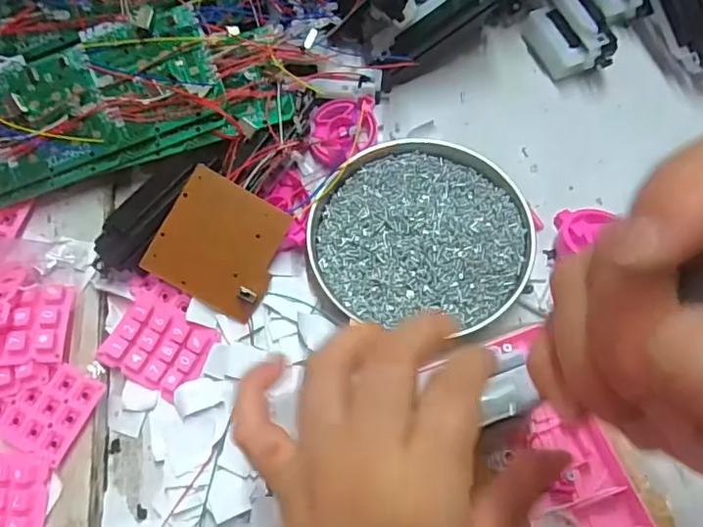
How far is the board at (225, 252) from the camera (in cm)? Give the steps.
Edges: (162, 222), (269, 283)
Actual span ≈ 7.7 cm
Span in the image = √((269 − 162)² + (283 − 222)²) = 123 px
Focal length ≈ 550 px
Distance = focal length × actual span ÷ span in the image = 550 × 7.7 ÷ 123 = 34.4 cm
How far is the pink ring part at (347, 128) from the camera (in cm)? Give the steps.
Edges: (333, 100), (333, 170)
Actual span ≈ 4.9 cm
Span in the image = 170 − 100 = 70 px
Distance = focal length × actual span ÷ span in the image = 550 × 4.9 ÷ 70 = 38.5 cm
